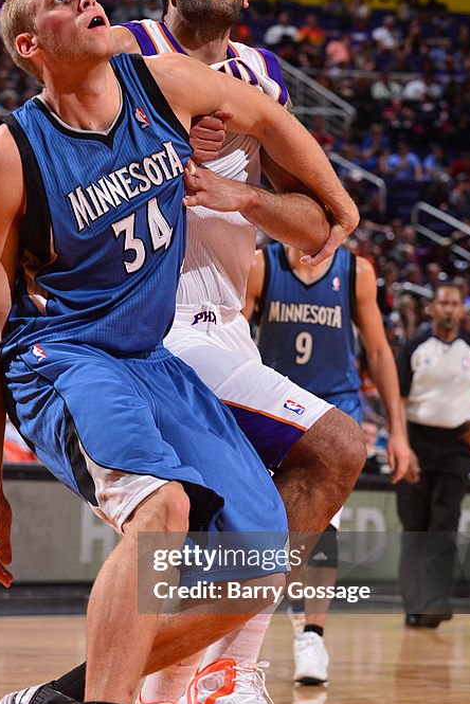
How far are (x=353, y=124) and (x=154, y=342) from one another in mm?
22108

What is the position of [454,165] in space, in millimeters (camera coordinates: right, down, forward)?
(3569, -3026, 24987)

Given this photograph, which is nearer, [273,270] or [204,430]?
[204,430]

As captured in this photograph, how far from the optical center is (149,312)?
12.3 feet

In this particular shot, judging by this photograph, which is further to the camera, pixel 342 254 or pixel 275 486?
pixel 342 254

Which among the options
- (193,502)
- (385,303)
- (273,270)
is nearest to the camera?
(193,502)

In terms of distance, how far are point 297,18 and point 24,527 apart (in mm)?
19331

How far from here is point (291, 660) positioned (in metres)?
7.69

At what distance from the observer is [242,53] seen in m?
4.83

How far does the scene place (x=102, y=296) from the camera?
12.1 ft

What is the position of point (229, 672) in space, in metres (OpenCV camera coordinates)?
(-0.02, 0.95, 4.51)

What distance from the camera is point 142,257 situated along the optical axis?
147 inches

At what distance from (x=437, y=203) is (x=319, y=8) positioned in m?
6.99

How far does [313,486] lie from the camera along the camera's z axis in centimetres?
438

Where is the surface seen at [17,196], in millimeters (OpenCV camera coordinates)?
(-516, -369, 3632)

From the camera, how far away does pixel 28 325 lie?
374cm

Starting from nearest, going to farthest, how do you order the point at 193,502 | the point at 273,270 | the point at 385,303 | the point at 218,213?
the point at 193,502
the point at 218,213
the point at 273,270
the point at 385,303

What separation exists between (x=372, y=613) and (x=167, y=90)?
7.91 metres

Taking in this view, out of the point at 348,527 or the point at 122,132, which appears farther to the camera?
the point at 348,527

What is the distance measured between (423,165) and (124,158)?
2211cm

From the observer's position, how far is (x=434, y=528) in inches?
411

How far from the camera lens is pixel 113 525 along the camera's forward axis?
3.49 meters

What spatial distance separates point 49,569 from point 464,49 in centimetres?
1968
